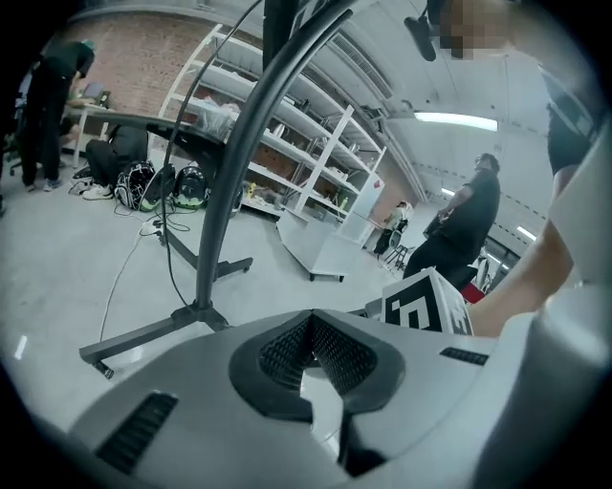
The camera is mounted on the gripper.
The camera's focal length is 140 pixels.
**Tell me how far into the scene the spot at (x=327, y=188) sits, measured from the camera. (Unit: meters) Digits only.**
2.77

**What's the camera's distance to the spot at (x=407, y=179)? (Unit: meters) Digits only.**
3.84

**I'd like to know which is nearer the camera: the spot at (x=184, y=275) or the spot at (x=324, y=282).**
spot at (x=184, y=275)

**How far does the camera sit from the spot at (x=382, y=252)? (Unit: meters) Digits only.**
3.46

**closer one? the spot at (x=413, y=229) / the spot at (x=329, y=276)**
spot at (x=329, y=276)

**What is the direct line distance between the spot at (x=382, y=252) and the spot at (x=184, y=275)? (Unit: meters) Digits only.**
3.82

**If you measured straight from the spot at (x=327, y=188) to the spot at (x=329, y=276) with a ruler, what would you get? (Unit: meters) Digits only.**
1.99

